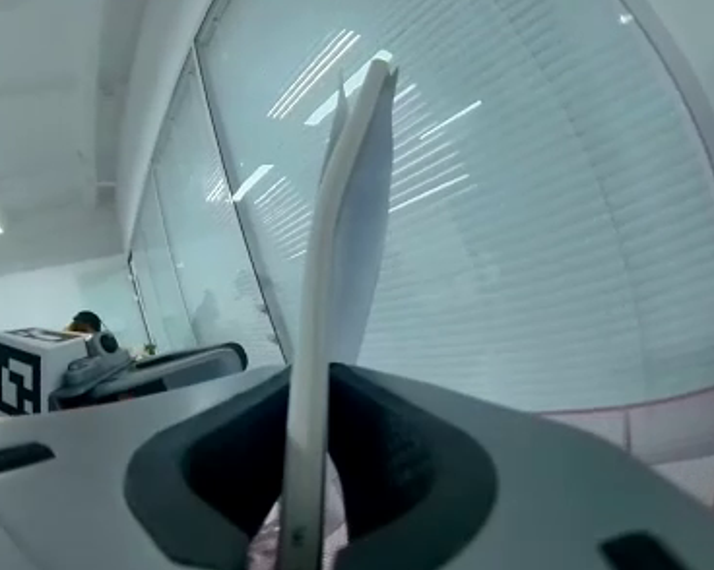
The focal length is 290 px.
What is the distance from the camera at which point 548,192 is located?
1.275ft

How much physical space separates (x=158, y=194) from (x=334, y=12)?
1.763 metres

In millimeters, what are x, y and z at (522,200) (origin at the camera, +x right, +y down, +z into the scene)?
(258, -120, 416)

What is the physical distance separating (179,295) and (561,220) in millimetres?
2030

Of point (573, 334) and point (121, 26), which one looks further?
point (121, 26)

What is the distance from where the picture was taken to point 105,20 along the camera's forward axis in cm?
107.0

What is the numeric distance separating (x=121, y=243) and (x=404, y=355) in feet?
15.508

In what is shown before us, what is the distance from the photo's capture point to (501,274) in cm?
47.5

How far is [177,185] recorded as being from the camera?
1320 mm

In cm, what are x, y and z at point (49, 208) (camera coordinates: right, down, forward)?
(-426.9, -87.2, 270.0)

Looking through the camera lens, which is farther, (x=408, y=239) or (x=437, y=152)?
(x=408, y=239)

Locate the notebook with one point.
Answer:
(344, 241)

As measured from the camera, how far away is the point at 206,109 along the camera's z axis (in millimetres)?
904

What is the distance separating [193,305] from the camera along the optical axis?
5.218ft

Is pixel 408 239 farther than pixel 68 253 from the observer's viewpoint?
No

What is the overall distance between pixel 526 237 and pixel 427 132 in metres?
0.242

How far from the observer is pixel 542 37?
0.301 meters

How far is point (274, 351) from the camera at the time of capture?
101.3 cm
